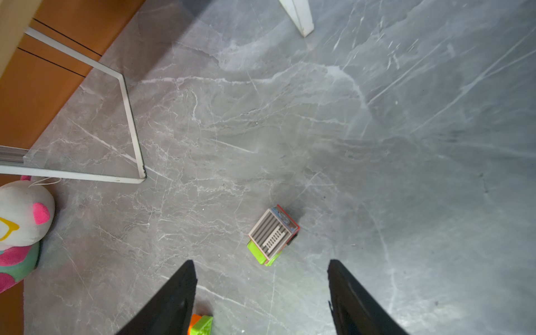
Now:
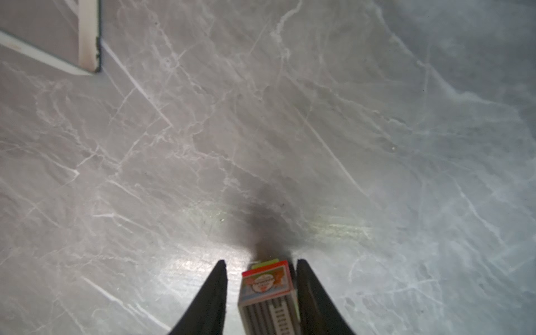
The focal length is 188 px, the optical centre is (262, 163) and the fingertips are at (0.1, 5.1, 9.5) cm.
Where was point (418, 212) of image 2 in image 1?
[286, 142]
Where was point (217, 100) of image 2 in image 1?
[183, 158]
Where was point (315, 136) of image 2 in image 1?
[222, 143]
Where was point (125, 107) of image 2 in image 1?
[156, 184]
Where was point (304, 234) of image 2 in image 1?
[238, 192]
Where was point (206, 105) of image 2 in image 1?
[180, 163]
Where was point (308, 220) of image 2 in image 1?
[237, 184]
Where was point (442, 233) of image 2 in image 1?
[305, 143]
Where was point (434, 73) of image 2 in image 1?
[256, 80]
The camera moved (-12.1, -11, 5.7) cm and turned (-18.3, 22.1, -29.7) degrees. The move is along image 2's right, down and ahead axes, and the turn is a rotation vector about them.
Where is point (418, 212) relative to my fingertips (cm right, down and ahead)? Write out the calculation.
In image 1: (286, 142)
Lens distortion: small
Without the rotation = (286, 142) rotated by (18.3, -22.1, 29.7) degrees = (239, 75)
Parallax in x = 239 - 418 = -179 px
Pixels from centre = 239 - 262 = -23 px
Depth = (focal length × move right - pixels from centre × move ahead) / parallax = (188 × (-12.1) - (-23) × 5.7) / (-179) = (-2274.8 - (-131.1)) / (-179) = -2143.7 / (-179) = 12.0 cm
Right of the camera ≈ 10.0 cm
Down from the camera ≈ 2.9 cm
From the fingertips = (right, down, depth) - fingertips = (10.0, 2.9, 12.0) - (0.1, 5.1, 9.5) = (9.9, -2.2, 2.5) cm
Is that point where the fingertips would close? no
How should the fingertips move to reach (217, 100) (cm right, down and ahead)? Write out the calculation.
In image 1: (183, 158)
Lens distortion: small
Without the rotation = (183, 158) rotated by (18.3, -22.1, 29.7) degrees = (100, 4)
Parallax in x = 100 - 217 = -117 px
Pixels from centre = 100 - 262 = -162 px
Depth = (focal length × move right - pixels from centre × move ahead) / parallax = (188 × (-12.1) - (-162) × 5.7) / (-117) = (-2274.8 - (-923.4)) / (-117) = -1351.4 / (-117) = 11.6 cm
Right of the camera ≈ -2.7 cm
Down from the camera ≈ -3.6 cm
From the fingertips = (right, down, depth) - fingertips = (-2.7, -3.6, 11.6) - (0.1, 5.1, 9.5) = (-2.8, -8.7, 2.1) cm
Is that point where the fingertips would close? no
